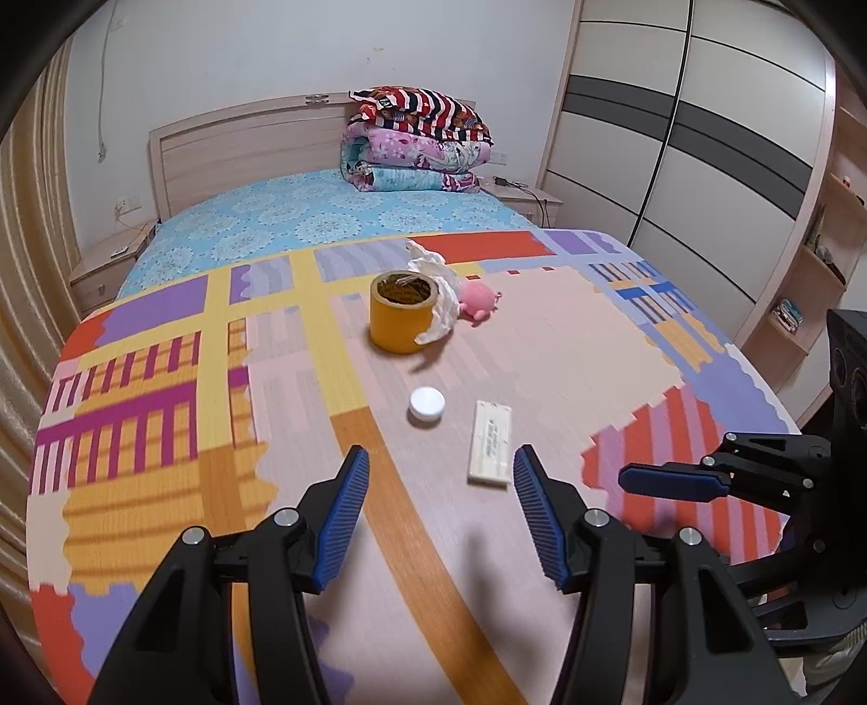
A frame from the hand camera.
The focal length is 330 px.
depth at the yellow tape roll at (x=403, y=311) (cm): 20.5
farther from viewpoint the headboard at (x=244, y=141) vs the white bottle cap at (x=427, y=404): headboard
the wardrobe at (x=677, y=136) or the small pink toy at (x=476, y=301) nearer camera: small pink toy
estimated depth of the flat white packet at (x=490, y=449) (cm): 18.9
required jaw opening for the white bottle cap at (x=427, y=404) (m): 0.020
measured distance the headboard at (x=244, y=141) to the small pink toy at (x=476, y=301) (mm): 1722
